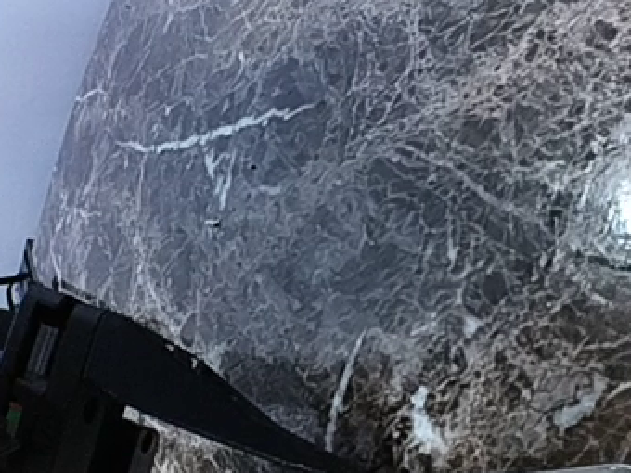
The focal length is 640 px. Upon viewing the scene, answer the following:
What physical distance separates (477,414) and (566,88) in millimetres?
83

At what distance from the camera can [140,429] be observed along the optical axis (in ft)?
0.64

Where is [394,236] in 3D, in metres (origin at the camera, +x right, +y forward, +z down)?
(0.023, 0.186, 0.000)

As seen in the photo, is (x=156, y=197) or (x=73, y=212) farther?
(x=73, y=212)

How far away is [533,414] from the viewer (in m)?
0.13

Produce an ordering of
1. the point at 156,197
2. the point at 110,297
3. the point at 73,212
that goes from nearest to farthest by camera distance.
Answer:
1. the point at 156,197
2. the point at 110,297
3. the point at 73,212

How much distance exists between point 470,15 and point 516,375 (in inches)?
4.19

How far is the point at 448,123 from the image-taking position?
0.582 ft

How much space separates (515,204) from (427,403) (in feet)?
0.18

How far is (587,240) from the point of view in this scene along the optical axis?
5.18 inches

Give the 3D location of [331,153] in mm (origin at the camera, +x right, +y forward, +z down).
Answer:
(5, 224, -30)

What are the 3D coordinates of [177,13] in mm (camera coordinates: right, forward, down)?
(-101, 430, -159)

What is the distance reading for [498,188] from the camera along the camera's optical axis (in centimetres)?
15.7

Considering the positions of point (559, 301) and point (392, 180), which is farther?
point (392, 180)

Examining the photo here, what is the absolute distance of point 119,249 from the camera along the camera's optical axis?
1.331 feet

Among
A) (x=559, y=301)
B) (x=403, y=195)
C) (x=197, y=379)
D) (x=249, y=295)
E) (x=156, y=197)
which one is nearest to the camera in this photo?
(x=559, y=301)

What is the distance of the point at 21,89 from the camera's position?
69.8 cm

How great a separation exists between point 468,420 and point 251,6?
24.7cm

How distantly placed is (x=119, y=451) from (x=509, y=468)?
4.75 inches

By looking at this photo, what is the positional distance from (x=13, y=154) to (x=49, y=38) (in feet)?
0.48

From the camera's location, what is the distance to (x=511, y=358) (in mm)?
142

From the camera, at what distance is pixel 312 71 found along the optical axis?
0.25 m

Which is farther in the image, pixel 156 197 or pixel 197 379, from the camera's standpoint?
pixel 156 197
